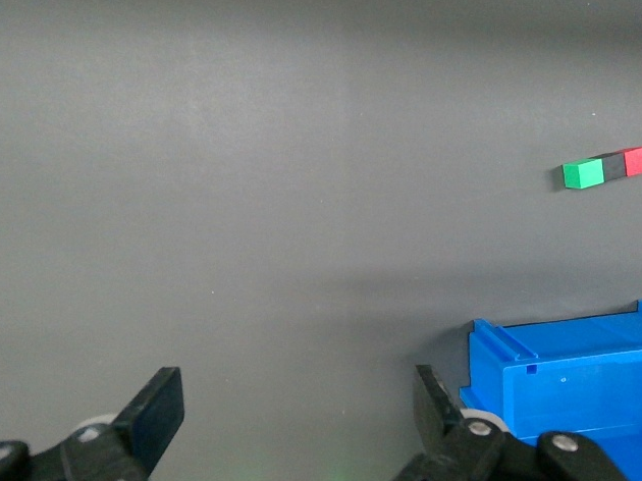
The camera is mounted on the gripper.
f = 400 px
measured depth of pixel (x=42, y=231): 56.9 cm
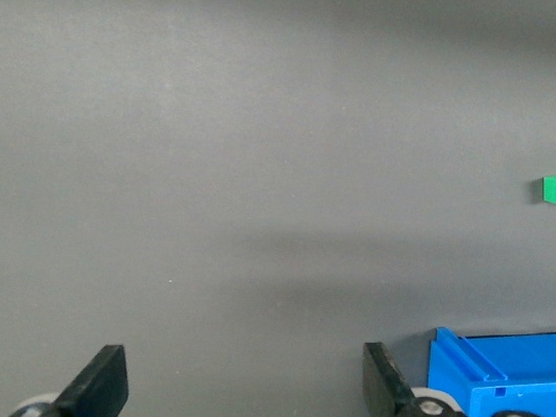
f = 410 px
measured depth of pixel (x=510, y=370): 52.4 cm
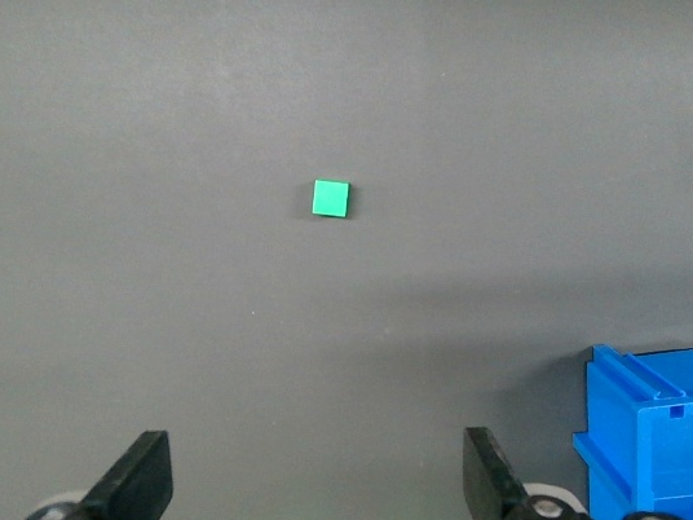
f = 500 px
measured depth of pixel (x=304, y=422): 61.9 cm
